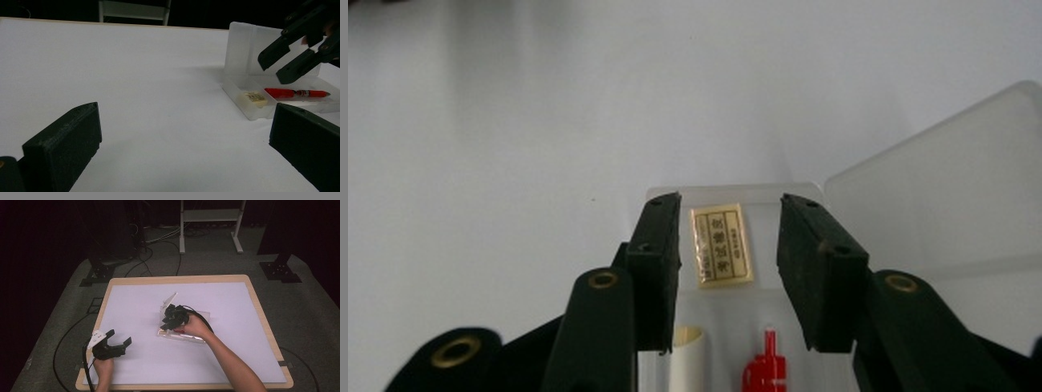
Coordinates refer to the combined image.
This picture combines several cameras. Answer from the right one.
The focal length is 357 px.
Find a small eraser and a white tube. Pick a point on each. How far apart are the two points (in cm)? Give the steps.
Small eraser: pixel (721, 245), depth: about 14.1 cm
White tube: pixel (689, 360), depth: about 13.1 cm
Gap across the image: about 4.3 cm
Depth gap = 14.1 - 13.1 = 1.0 cm
Straight-line distance = sqrt(gap across the image^2 + depth gap^2) = sqrt(4.3^2 + 1.0^2) = 4.4 cm
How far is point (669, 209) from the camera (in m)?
0.094
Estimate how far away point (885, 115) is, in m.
0.175
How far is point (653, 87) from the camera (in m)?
0.186
